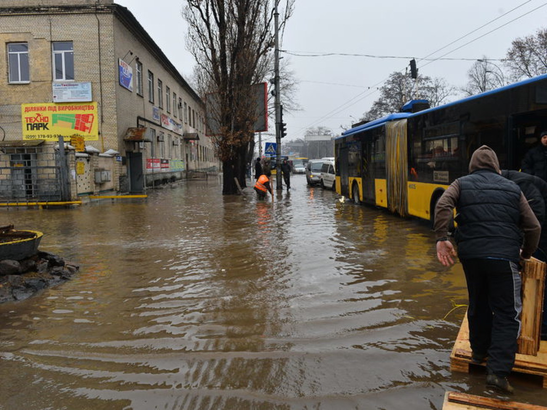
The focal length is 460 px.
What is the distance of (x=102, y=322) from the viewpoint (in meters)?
4.79

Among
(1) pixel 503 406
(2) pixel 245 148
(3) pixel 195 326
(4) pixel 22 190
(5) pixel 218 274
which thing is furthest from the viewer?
(2) pixel 245 148

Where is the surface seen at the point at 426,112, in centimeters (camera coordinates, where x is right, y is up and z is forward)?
(362, 219, 1084)

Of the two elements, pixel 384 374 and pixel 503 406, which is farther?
pixel 384 374

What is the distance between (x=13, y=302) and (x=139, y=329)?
1994 mm

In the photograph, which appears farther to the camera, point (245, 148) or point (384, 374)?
point (245, 148)

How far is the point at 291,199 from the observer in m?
20.8

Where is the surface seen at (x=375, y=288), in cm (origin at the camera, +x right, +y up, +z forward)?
(131, -107, 590)

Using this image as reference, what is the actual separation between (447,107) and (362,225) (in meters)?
3.56

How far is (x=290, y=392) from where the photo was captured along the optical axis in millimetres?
3303

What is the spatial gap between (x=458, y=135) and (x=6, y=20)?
22713 millimetres

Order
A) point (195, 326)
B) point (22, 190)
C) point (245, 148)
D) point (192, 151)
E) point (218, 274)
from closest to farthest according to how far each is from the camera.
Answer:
point (195, 326), point (218, 274), point (22, 190), point (245, 148), point (192, 151)

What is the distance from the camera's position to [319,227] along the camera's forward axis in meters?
11.5

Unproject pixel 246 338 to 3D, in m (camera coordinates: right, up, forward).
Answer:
(-0.25, -1.25, 4.31)

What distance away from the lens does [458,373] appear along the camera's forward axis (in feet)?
11.7

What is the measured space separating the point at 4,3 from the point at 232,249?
21542 mm

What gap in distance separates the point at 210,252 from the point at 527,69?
36616mm

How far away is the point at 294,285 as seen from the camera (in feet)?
20.1

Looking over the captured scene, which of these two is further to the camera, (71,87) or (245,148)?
(245,148)

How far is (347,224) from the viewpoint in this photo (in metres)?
11.9

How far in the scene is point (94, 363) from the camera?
3.81 m

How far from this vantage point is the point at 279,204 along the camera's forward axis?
59.3 ft

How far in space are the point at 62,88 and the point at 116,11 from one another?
462 centimetres
